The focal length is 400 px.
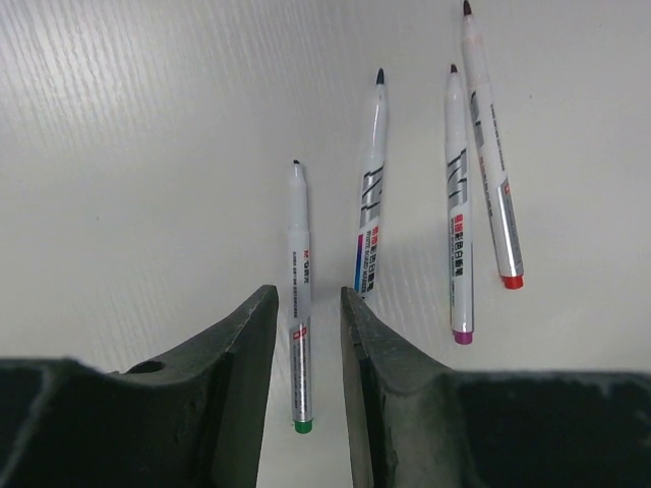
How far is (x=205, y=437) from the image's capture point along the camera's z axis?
0.202ft

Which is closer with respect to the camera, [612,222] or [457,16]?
[457,16]

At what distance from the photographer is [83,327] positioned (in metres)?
0.172

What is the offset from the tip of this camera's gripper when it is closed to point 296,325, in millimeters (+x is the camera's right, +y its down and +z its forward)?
(-14, 18, 38)

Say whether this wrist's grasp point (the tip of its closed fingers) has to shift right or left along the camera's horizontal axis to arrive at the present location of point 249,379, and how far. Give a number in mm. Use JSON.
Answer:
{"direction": "left", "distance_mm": 19}

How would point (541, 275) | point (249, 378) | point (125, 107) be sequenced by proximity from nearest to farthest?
point (249, 378) → point (125, 107) → point (541, 275)

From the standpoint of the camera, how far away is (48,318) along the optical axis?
0.169 metres

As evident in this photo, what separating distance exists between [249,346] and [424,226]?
121mm

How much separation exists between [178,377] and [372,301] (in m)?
0.129

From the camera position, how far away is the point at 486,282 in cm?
20.1

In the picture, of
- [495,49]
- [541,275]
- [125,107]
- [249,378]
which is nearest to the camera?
[249,378]

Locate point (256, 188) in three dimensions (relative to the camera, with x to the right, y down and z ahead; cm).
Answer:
(-2.9, -2.5, 17.3)

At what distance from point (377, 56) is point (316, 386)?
6.14 inches

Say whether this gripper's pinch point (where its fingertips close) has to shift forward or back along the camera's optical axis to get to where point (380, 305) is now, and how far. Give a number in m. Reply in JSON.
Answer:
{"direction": "forward", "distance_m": 0.044}

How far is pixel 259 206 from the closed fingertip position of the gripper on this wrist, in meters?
0.053

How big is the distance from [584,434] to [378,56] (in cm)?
17.0

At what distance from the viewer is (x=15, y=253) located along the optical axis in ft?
0.532

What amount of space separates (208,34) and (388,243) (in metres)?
0.117

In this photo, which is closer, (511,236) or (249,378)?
(249,378)

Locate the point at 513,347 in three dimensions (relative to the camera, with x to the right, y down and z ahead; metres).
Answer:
(0.101, 0.054, 0.212)

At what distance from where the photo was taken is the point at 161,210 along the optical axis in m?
0.168

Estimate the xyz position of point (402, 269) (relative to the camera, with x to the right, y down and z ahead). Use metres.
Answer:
(0.037, 0.011, 0.192)

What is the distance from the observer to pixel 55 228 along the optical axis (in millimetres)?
163

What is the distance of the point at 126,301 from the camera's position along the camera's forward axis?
17.3 cm

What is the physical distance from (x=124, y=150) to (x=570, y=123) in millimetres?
205

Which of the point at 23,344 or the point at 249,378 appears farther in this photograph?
the point at 23,344

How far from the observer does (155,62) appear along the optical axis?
15.7 centimetres
